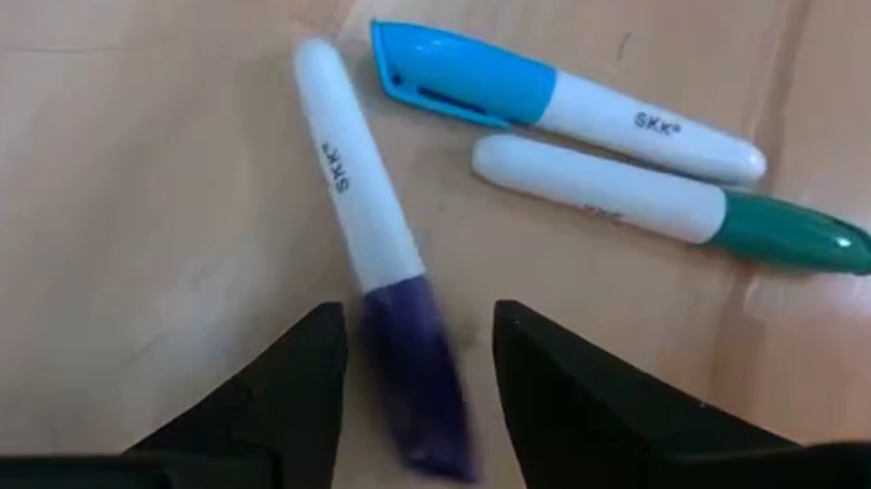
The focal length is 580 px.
[INFO] vertical error from the tool axis to the blue-capped marker at (454, 75), wrist view: Up: 4.5 cm.
[INFO] gripper advance to level with the blue-capped marker at (454, 75): 2.1 cm.
[INFO] the blue-capped marker at (454, 75) left/right from fingers: Right: 0.6 cm.
